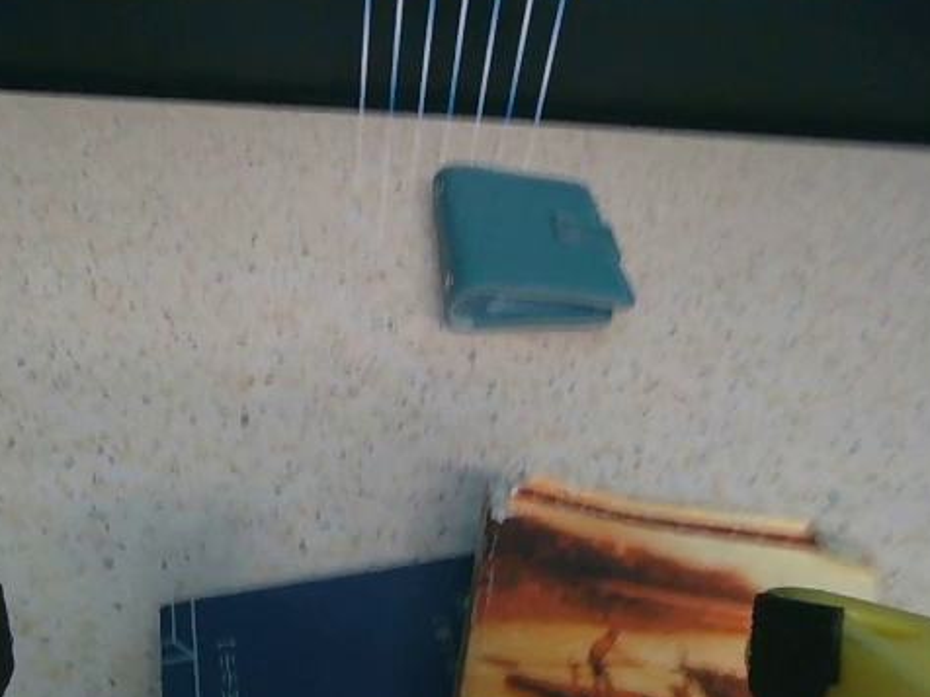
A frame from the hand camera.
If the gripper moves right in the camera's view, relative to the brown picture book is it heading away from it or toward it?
Toward it.
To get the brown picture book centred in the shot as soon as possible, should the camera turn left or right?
Right.
